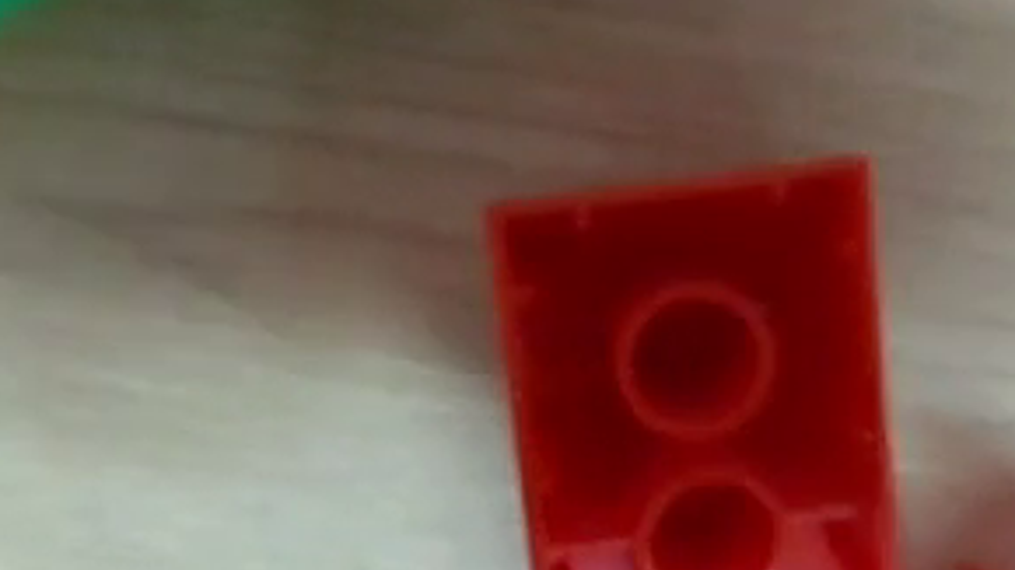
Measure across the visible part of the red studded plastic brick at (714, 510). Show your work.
True span ≈ 3.1 cm
Edge pixels: (531, 531), (889, 491)
Span in the image = √((889 - 531)² + (531 - 491)²) = 360 px
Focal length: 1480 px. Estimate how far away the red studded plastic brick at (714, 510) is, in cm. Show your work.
Depth = focal length × true span / span in the image = 1480 × 3.1 / 360 = 12.7 cm
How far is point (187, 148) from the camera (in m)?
0.137
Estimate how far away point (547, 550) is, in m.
0.120
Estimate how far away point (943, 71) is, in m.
0.143
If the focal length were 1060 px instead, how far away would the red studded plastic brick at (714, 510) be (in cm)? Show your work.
Depth = focal length × true span / span in the image = 1060 × 3.1 / 360 = 9.1 cm
